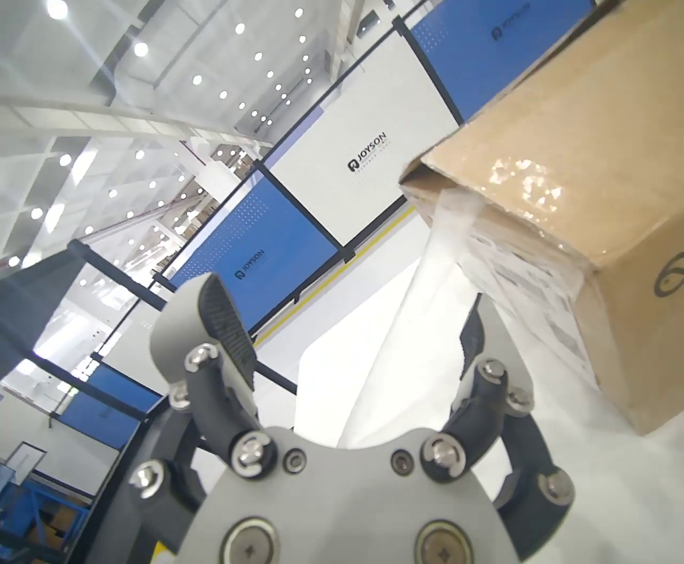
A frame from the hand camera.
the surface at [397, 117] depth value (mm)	2058
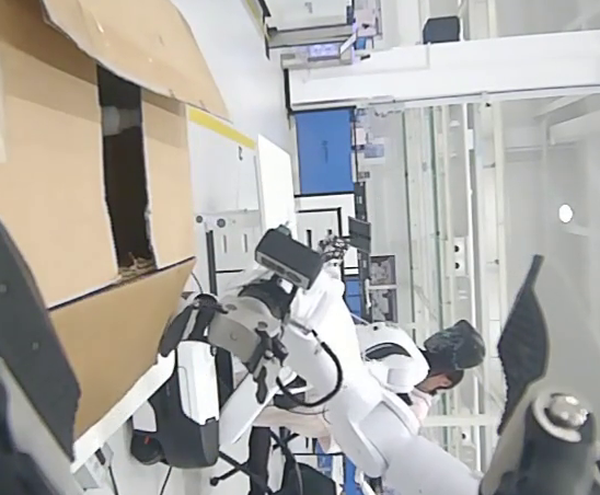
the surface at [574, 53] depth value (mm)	5082
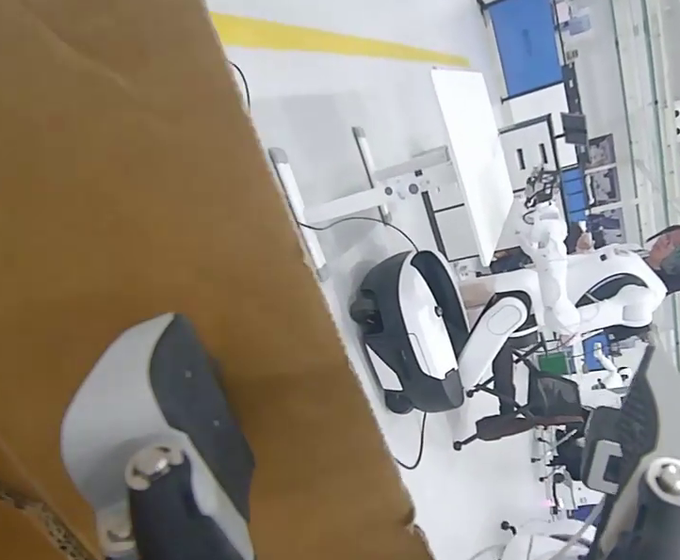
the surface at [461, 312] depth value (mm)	2070
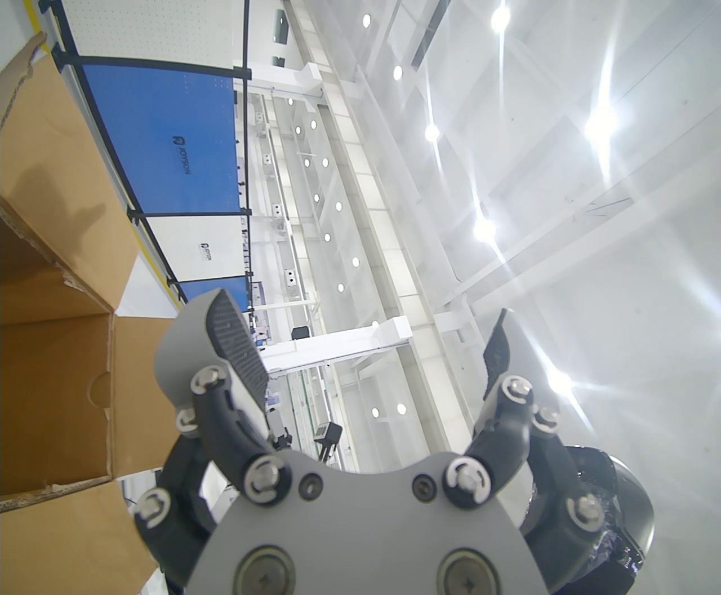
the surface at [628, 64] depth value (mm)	2271
